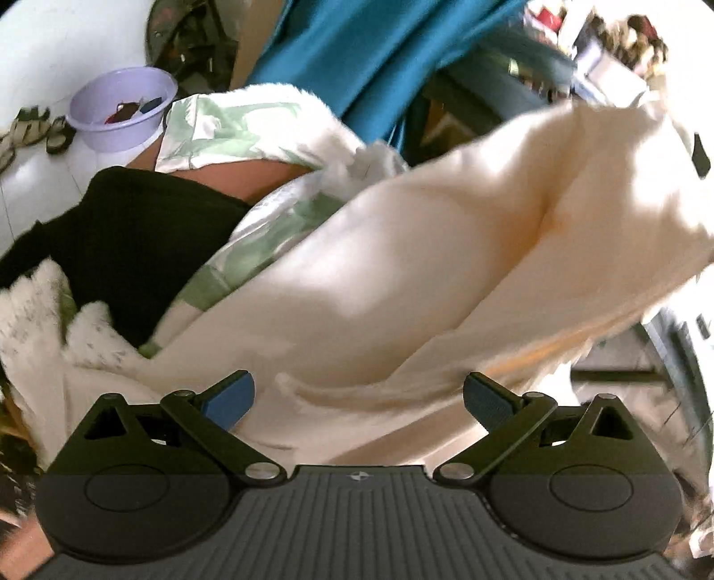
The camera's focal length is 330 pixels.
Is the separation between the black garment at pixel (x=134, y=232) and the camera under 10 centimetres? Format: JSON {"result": false}
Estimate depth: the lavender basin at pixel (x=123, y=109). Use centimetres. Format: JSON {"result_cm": 90.8}
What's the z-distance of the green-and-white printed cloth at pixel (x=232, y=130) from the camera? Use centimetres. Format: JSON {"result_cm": 29.9}
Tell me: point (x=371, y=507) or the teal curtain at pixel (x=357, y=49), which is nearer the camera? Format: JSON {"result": "point (x=371, y=507)"}
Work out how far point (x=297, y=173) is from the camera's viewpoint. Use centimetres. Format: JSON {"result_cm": 32.7}
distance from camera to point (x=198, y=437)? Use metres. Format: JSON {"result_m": 0.069}
